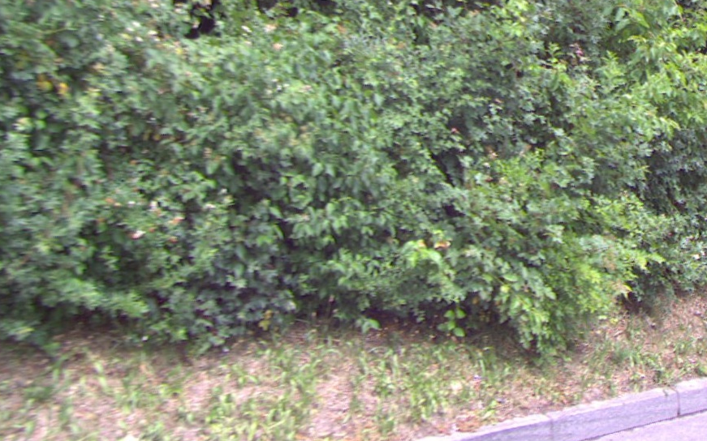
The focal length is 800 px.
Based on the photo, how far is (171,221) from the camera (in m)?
3.88

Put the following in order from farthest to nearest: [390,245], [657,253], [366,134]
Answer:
[657,253] > [390,245] > [366,134]

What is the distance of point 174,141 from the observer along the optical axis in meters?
3.95

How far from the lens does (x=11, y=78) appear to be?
3537 mm

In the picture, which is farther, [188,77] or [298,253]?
[298,253]

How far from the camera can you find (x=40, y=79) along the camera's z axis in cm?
369

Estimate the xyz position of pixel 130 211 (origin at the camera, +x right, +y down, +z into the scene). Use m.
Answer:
(-1.02, -0.04, 3.80)

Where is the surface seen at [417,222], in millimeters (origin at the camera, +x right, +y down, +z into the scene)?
(367, 7, 4477)

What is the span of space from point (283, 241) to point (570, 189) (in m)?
1.72

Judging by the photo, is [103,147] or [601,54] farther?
[601,54]

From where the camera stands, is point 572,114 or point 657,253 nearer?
point 572,114

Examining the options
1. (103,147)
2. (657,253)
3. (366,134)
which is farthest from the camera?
(657,253)

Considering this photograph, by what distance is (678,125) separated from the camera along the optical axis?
5.29 meters

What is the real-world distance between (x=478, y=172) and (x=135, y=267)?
75.3 inches

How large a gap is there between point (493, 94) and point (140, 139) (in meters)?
2.05

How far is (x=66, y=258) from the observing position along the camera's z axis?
3750 mm

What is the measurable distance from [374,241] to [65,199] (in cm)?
164

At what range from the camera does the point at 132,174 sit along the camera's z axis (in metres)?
3.96

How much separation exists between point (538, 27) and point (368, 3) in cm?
126

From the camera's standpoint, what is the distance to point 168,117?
152 inches

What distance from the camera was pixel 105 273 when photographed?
3.94 metres

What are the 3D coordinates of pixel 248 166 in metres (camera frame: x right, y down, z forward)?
(-0.51, -0.26, 4.00)

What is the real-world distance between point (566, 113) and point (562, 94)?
0.16 meters
